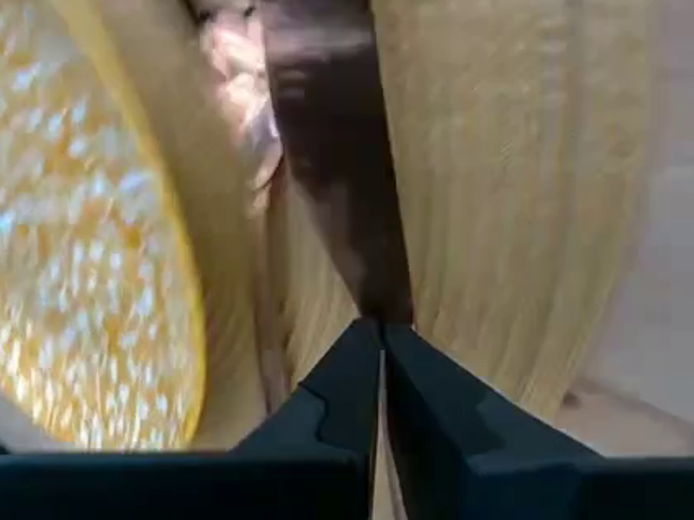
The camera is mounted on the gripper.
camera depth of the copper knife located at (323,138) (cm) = 10
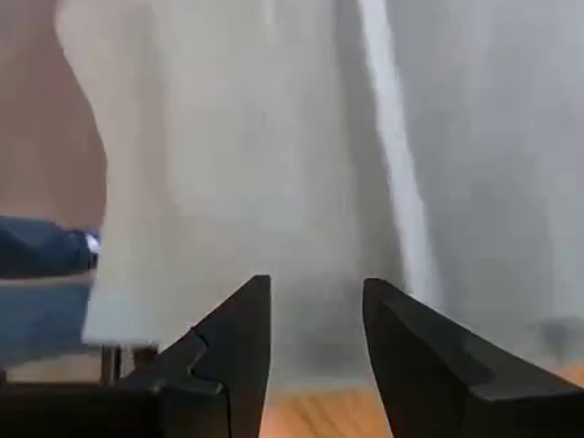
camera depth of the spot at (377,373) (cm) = 9
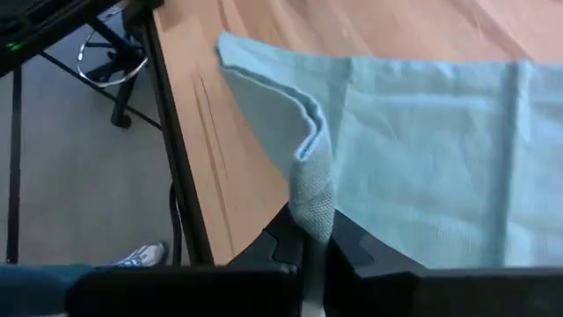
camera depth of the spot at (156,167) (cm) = 117
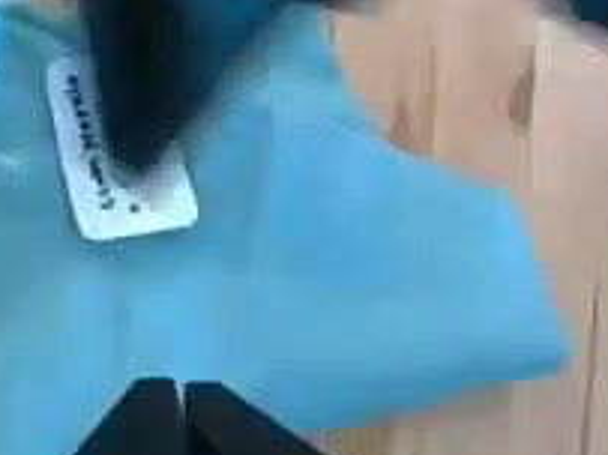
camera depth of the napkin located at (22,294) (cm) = 23
